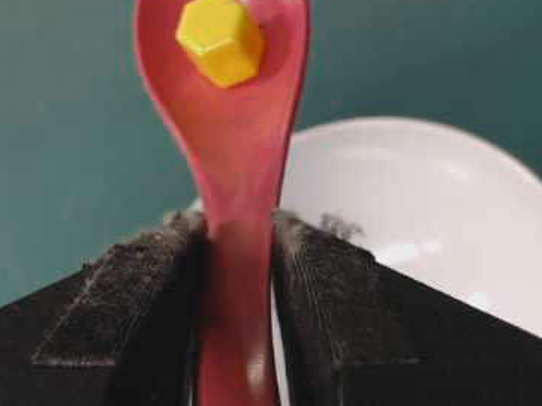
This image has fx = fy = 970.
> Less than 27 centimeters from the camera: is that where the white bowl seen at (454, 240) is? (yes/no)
no
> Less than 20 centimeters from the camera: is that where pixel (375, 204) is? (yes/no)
no
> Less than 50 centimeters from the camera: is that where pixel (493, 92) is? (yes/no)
yes
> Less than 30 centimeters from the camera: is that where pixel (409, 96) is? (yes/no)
no
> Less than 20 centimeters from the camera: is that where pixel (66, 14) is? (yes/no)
no
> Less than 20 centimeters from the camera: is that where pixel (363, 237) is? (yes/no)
no
